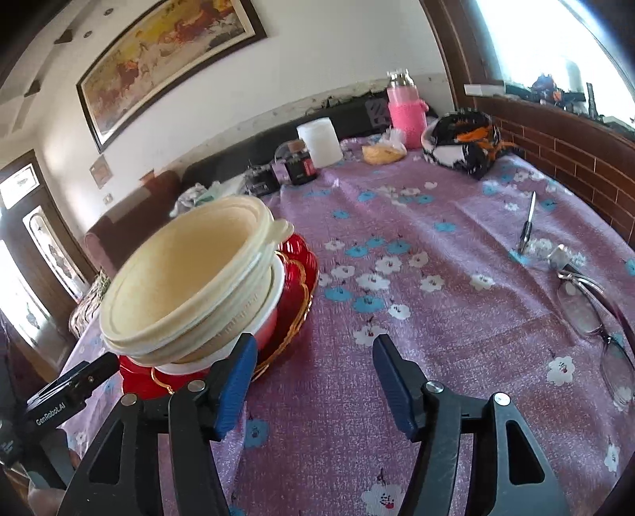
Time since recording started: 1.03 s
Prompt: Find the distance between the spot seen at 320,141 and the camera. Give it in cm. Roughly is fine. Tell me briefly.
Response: Depth: 49 cm.

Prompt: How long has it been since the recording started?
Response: It has been 1.03 s since the recording started.

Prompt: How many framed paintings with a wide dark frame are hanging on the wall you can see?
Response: Just one

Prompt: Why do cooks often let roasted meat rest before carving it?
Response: Resting helps the meat keep more of its juices when it is cut.

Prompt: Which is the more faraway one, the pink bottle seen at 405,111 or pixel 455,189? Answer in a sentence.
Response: The pink bottle seen at 405,111 is farther.

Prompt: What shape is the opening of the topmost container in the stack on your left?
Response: Round

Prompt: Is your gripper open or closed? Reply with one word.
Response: Open

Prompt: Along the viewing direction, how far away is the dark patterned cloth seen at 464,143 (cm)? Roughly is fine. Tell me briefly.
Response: Estimated at 29 cm.

